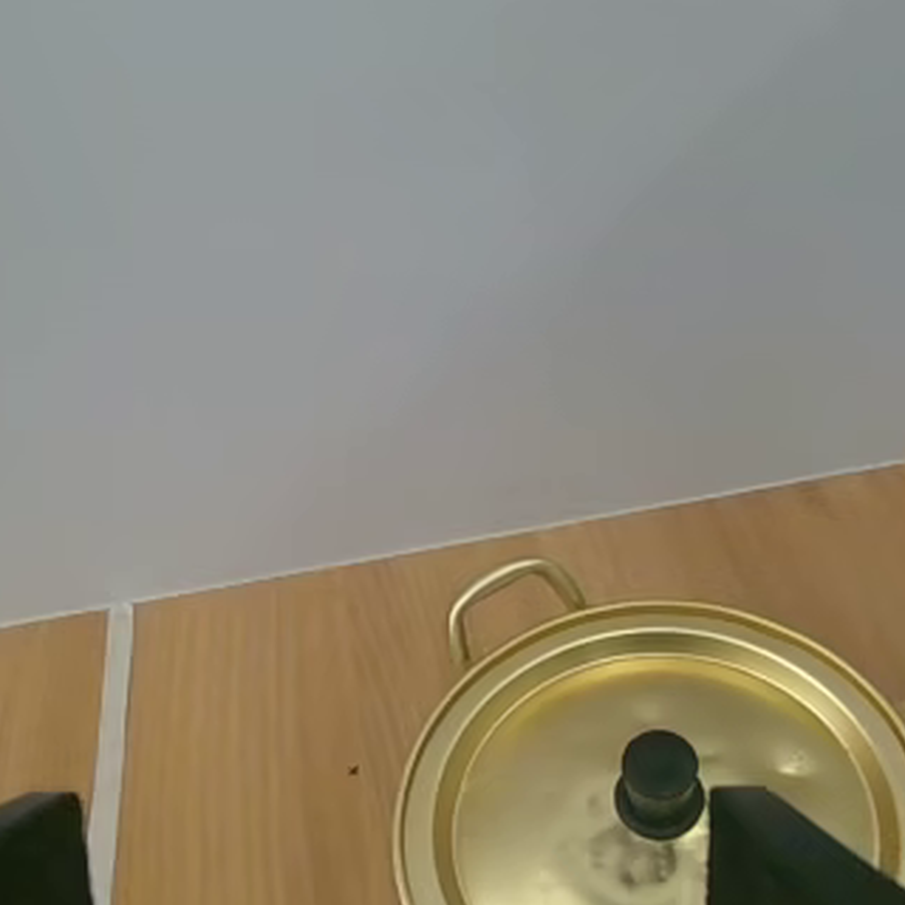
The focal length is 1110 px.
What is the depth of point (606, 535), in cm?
52.9
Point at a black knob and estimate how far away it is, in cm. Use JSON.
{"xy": [660, 781], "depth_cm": 32.5}
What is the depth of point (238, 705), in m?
0.482
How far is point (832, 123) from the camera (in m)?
0.401
